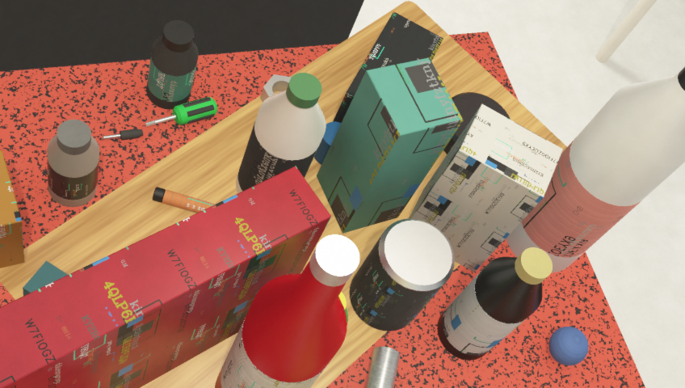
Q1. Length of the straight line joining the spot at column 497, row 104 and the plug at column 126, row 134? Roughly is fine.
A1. 42 cm.

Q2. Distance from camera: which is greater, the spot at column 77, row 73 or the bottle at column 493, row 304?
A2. The spot at column 77, row 73.

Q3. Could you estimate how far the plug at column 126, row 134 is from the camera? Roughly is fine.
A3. 95 cm.

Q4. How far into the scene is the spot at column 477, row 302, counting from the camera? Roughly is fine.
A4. 86 cm.

